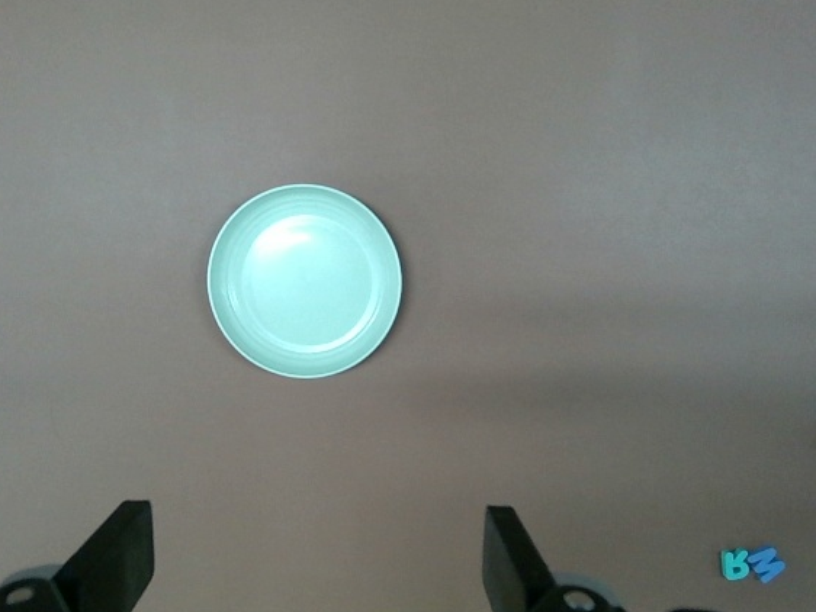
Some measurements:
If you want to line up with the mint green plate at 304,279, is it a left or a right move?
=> left
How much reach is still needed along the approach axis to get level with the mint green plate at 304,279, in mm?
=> 440
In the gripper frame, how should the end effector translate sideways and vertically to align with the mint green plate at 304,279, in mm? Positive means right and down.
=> (-45, -68)
